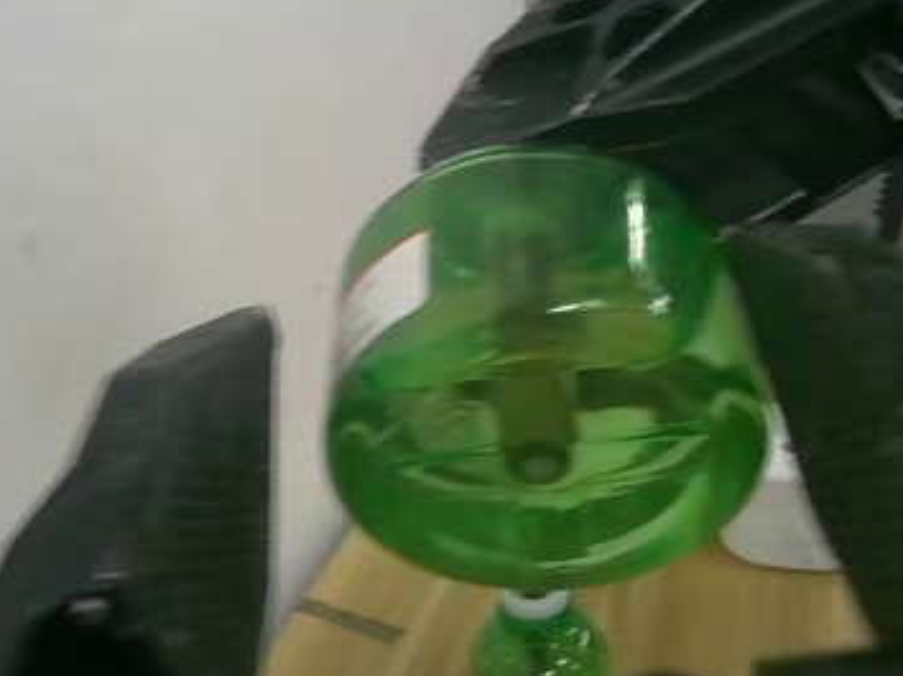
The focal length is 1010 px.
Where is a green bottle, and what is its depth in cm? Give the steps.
Location: (544, 424)
Edges: (530, 591), (576, 152)
Size in pixels = √((576 − 530)² + (591 − 152)²) = 441 px
Actual size ≈ 4.8 cm
Distance from the camera = focal length × actual size / size in pixels = 1010 × 4.8 / 441 = 11.0 cm
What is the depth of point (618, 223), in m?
0.102
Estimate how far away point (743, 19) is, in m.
0.110
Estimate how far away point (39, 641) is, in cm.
6.2
